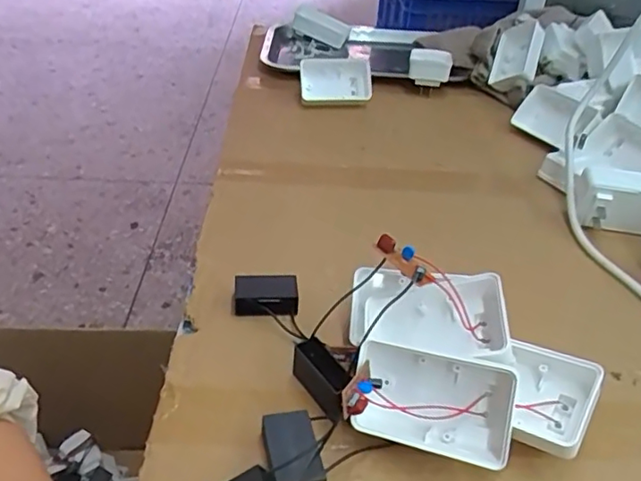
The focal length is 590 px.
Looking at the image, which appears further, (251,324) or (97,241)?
(97,241)

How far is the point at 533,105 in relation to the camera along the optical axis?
749 mm

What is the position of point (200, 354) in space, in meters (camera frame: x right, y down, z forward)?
(-0.085, 0.081, 0.414)

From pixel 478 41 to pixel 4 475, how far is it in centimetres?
79.7

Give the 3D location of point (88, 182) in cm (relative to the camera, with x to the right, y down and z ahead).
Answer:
(-79.2, -19.7, 199.3)

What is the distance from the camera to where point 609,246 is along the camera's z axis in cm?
58.0

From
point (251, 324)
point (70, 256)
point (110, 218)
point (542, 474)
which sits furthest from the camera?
point (110, 218)

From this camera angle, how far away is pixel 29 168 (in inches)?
80.45

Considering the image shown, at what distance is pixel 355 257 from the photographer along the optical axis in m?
0.67

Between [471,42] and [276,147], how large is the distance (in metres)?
0.37

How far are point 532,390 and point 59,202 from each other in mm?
1802

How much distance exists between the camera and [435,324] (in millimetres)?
403

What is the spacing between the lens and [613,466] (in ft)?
1.20

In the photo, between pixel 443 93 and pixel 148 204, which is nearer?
pixel 443 93

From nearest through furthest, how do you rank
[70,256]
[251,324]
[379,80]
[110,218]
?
[251,324]
[379,80]
[70,256]
[110,218]

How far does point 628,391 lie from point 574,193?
0.21 meters

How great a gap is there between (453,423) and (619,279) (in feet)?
0.83

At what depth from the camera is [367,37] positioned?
984mm

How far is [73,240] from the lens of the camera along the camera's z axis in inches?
67.75

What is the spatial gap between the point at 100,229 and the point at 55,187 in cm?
30.2

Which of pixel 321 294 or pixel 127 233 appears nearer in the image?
pixel 321 294

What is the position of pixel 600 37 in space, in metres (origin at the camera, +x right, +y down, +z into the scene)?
(0.358, -0.260, 0.783)

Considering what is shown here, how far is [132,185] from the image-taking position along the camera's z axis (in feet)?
6.63
